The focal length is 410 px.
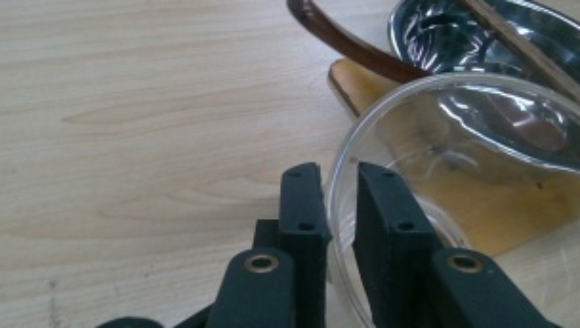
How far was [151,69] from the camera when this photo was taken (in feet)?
0.735

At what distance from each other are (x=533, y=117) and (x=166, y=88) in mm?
176

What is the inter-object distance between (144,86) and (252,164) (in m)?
0.074

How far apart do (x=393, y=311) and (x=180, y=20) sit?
23.0 centimetres

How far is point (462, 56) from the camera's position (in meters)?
0.236

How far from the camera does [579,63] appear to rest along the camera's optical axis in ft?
0.733

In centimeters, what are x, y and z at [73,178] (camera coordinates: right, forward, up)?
(-9.2, 17.5, -0.6)

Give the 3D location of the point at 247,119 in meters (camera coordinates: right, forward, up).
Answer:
(-0.022, 0.212, 0.023)

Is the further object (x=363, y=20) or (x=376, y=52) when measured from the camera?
(x=363, y=20)

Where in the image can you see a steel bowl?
(561, 58)

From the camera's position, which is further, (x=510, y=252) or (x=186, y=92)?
(x=186, y=92)

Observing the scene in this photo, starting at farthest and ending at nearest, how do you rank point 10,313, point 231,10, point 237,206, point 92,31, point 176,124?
point 231,10, point 92,31, point 176,124, point 237,206, point 10,313

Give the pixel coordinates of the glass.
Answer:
(558, 262)

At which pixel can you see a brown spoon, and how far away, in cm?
[348,37], 13.0 cm

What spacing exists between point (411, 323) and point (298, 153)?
130mm

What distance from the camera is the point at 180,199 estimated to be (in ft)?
0.579

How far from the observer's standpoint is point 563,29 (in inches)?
9.00

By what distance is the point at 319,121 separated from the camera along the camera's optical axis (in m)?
0.220

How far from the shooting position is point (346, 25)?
28.1 cm

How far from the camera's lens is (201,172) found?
18.7 centimetres
